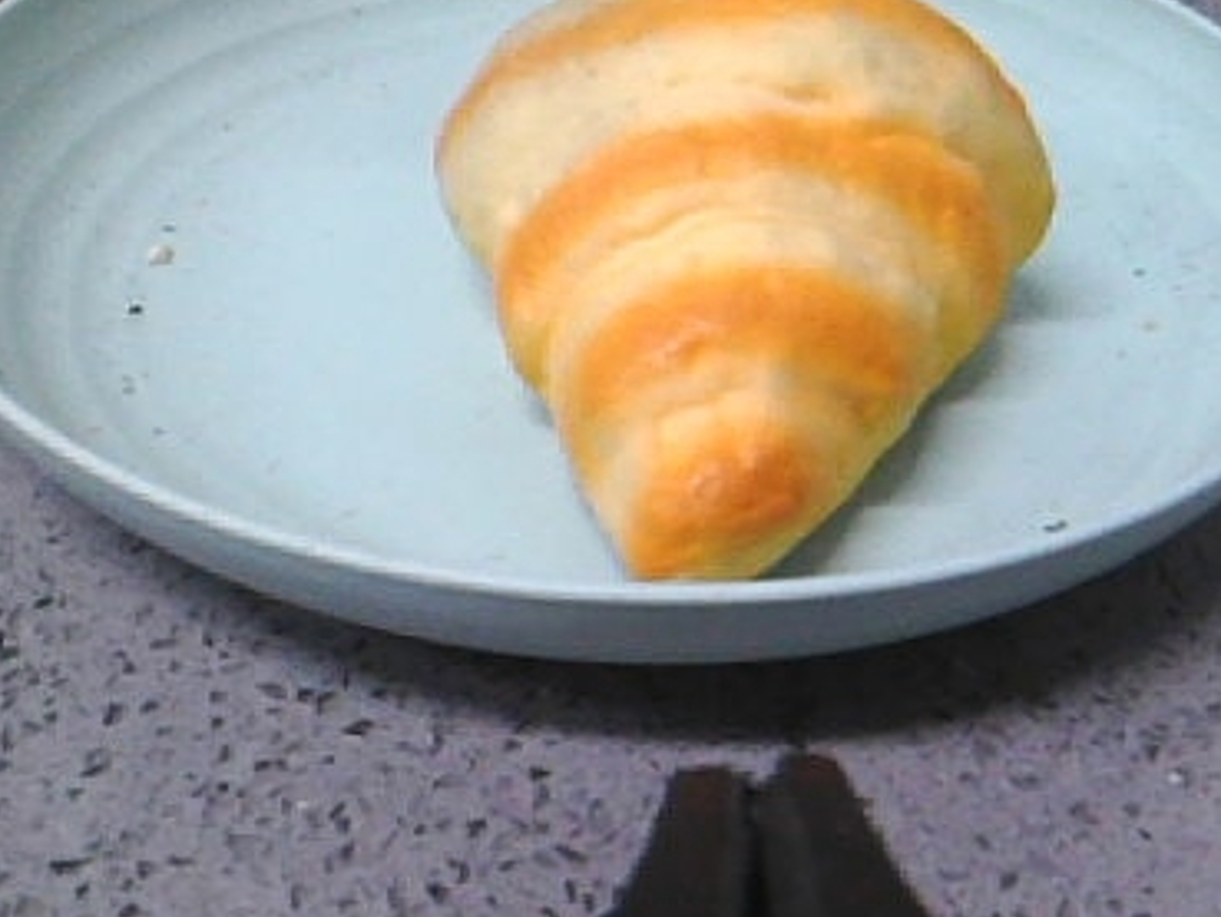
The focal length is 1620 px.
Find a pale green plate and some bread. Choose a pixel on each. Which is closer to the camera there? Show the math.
Pale green plate: pixel (200, 395), depth ≈ 21.4 cm
Bread: pixel (742, 233), depth ≈ 19.2 cm
Comparison: 19.2 < 21.4
Closer to the camera: bread
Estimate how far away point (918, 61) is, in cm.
20.9
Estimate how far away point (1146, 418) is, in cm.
22.3
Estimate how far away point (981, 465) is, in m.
0.215
